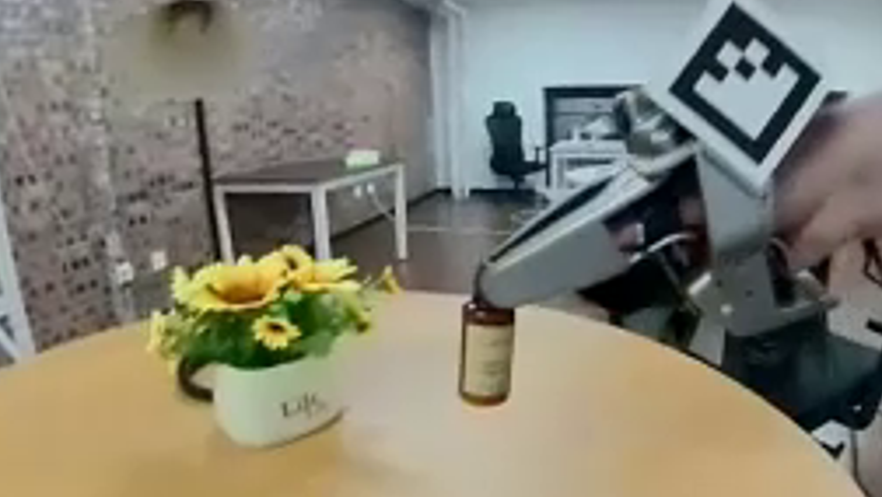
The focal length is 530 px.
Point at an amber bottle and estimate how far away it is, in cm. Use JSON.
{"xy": [488, 351], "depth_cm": 26.5}
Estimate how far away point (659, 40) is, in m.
4.778
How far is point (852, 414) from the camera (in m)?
0.991
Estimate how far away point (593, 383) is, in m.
0.578
